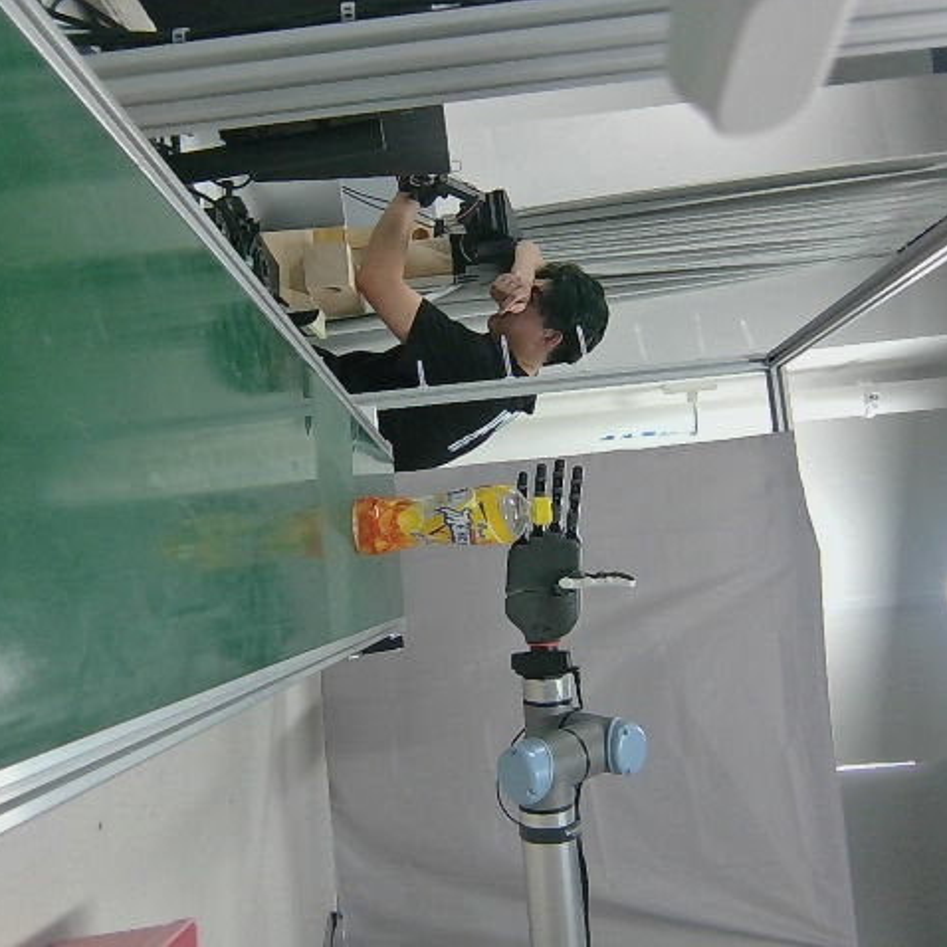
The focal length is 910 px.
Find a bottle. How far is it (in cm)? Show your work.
Position in the image: (486, 512)
Edge pixels: (450, 492), (454, 543)
Span in pixels = √((454 - 450)² + (543 - 492)²) = 51 px
Actual span ≈ 5.9 cm
Depth = focal length · actual span / span in pixels = 910 · 5.9 / 51 = 105.3 cm
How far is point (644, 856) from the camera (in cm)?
163.3
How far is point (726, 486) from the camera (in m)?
1.693
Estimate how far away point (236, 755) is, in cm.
114.7
